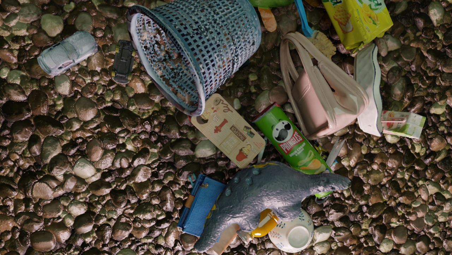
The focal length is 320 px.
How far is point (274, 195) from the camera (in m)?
0.646
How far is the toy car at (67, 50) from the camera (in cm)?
67.0
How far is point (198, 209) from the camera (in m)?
0.718
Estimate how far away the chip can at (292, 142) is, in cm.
73.9
